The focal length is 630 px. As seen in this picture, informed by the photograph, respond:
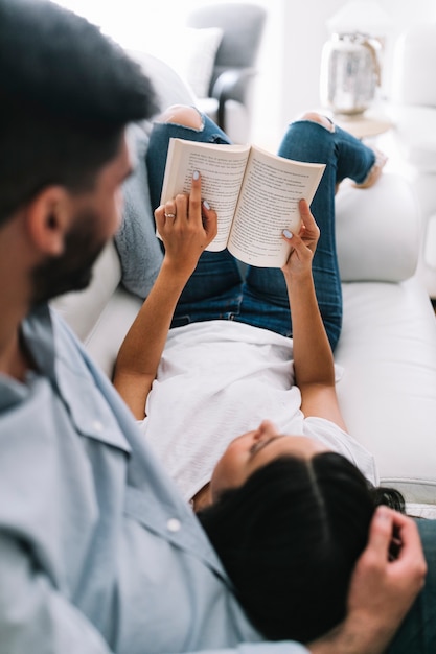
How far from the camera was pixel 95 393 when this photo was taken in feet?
2.44

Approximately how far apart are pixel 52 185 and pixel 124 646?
0.47 meters

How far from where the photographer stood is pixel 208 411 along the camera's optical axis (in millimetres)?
1047

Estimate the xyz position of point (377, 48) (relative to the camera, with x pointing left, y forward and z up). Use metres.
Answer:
(-0.69, 2.69, 1.20)

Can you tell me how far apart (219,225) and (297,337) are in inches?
10.3

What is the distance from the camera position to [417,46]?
8.70 feet

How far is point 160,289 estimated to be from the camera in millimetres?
1169

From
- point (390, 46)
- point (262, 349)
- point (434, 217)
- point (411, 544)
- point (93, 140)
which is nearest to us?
point (93, 140)

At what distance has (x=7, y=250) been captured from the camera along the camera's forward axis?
53 cm

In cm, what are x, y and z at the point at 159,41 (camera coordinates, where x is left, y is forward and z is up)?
(34, 364, 166)

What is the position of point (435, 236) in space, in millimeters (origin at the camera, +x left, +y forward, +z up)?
(-802, 2309, 333)

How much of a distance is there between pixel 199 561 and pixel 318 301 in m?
0.78

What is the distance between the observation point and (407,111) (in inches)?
107

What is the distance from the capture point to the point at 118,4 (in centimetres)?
379

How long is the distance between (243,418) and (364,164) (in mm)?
805

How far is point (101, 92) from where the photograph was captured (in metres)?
0.51

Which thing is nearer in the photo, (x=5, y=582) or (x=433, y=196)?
(x=5, y=582)

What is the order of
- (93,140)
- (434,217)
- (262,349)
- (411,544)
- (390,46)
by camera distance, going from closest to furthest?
(93,140) < (411,544) < (262,349) < (434,217) < (390,46)

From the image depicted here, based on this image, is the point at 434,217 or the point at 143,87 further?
the point at 434,217

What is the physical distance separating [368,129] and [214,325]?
1.59 meters

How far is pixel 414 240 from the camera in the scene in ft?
5.12

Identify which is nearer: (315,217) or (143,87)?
(143,87)

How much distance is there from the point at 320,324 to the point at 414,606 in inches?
21.6
